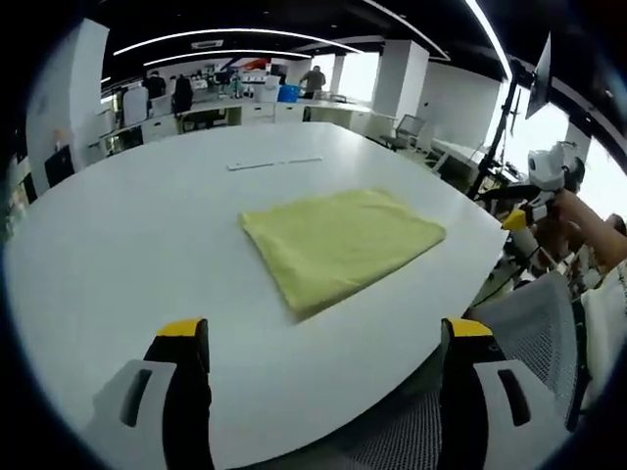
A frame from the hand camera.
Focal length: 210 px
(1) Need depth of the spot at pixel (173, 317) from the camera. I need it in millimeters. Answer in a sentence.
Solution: In camera coordinates, the spot at pixel (173, 317) has a depth of 190 mm.
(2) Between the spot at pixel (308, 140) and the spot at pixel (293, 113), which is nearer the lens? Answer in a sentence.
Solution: The spot at pixel (293, 113) and the spot at pixel (308, 140) differ in depth, and the closer of them is the spot at pixel (308, 140).
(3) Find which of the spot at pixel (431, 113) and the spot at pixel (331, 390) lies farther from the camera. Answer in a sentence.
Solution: Between the spot at pixel (431, 113) and the spot at pixel (331, 390), the greater distance from the camera belongs to the spot at pixel (431, 113).
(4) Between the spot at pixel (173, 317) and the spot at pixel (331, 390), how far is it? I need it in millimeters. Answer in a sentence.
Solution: distance from the spot at pixel (331, 390) to the spot at pixel (173, 317) is roughly 200 mm
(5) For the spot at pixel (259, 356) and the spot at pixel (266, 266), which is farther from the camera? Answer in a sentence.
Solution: As for the spot at pixel (259, 356) and the spot at pixel (266, 266), the farther away is the spot at pixel (266, 266).
